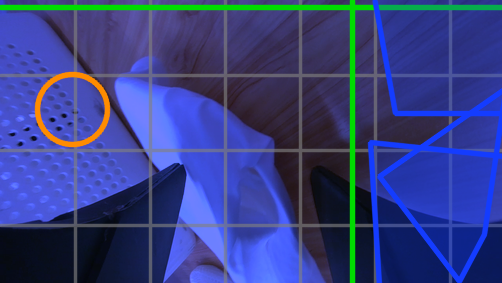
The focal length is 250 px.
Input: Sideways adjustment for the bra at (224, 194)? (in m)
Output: 0.012 m left
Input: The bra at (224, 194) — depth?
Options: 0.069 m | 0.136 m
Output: 0.136 m
